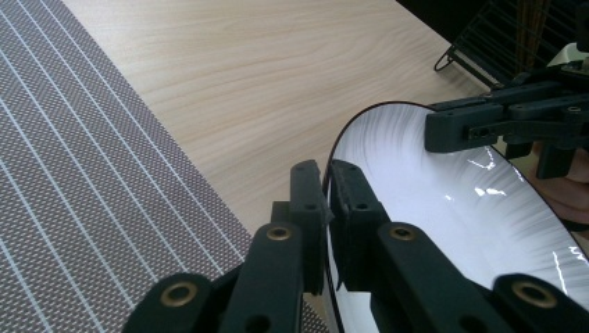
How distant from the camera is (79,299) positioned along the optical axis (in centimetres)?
12.3

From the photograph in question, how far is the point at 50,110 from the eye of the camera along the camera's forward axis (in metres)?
0.17

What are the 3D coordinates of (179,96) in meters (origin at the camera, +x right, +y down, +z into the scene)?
(-0.081, -0.049, 0.210)

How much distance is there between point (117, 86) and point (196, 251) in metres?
0.12

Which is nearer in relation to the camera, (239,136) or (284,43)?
(239,136)

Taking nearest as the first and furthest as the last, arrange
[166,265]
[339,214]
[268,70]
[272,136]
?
[339,214], [166,265], [272,136], [268,70]

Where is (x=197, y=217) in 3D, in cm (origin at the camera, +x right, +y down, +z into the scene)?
(-5.3, 2.8, 16.3)

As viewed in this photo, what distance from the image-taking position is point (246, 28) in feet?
0.96

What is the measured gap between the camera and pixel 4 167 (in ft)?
0.47

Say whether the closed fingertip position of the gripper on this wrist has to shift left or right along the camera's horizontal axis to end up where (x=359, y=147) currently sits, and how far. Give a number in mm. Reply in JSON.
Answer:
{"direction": "right", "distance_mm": 26}

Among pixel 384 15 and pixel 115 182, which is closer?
pixel 115 182

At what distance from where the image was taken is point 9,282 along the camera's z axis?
0.390 ft

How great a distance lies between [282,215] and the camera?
0.289ft

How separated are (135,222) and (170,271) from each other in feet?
0.10

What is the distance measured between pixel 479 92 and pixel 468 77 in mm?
33

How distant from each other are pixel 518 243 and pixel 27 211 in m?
0.26

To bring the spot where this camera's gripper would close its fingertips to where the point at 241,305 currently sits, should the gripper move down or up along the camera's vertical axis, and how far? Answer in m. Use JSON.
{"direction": "down", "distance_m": 0.016}

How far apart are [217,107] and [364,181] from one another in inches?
6.03

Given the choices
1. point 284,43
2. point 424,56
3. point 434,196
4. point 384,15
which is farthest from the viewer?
point 384,15

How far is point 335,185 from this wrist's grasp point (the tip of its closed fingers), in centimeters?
1.8

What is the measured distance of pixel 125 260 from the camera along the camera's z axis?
138 mm

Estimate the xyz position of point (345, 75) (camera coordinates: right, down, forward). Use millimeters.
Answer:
(51, -93, 310)

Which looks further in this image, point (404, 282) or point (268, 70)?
point (268, 70)

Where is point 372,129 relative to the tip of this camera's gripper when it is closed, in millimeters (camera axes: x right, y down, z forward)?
(35, -28, 58)

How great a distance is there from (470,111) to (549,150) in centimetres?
5.2

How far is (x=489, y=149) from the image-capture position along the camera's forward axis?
0.19 m

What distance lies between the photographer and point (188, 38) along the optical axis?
0.25 m
